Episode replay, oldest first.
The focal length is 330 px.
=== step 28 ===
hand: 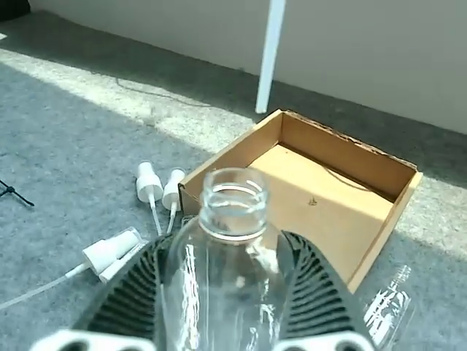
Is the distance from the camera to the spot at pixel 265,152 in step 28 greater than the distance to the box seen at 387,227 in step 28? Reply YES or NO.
YES.
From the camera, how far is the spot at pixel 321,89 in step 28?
45.9 centimetres.
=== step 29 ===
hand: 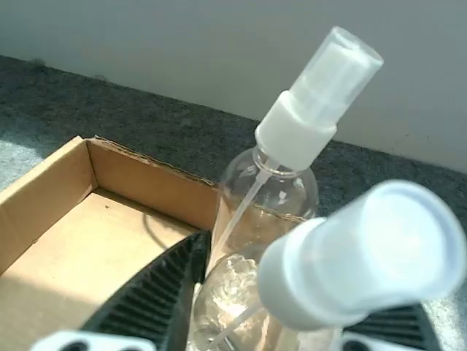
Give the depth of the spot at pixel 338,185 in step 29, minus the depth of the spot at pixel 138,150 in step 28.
-9.4 centimetres.
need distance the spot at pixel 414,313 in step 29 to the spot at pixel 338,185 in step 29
18.9 centimetres.
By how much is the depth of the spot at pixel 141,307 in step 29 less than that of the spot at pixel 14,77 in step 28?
37.7 centimetres.
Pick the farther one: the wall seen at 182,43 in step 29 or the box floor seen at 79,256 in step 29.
The wall.
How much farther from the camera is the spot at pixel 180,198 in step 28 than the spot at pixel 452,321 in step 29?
7.9 centimetres.
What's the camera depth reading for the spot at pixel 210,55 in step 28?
51.2 centimetres.
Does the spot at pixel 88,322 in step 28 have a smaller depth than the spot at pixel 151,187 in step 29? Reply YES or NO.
YES.
